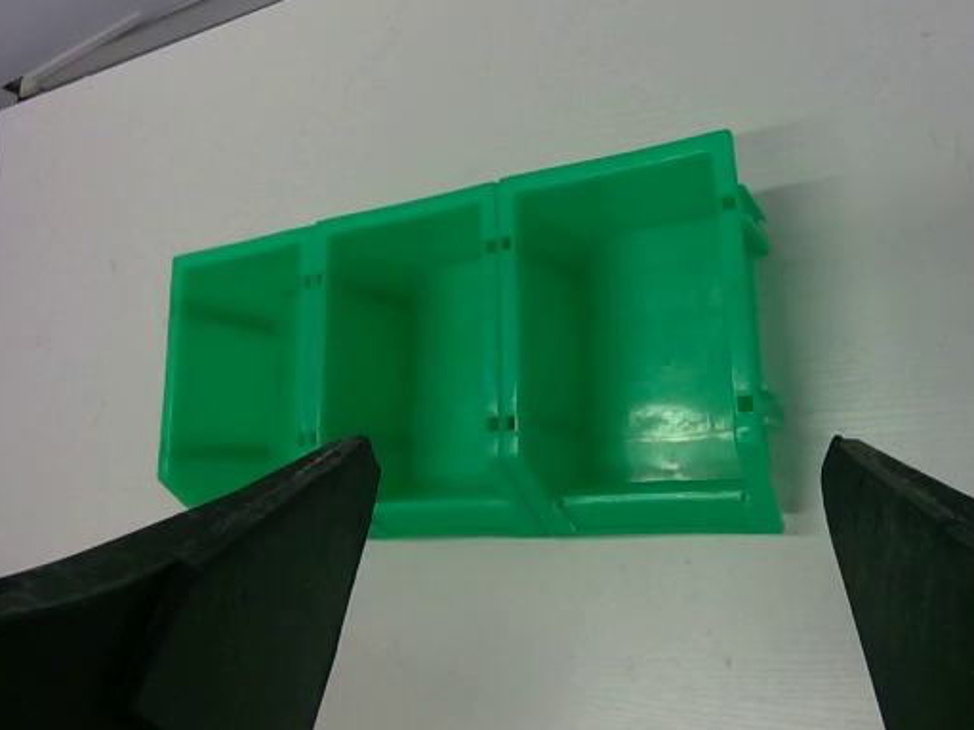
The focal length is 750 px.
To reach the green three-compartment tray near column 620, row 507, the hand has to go right.
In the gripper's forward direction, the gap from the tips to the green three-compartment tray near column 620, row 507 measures 3.9 in.
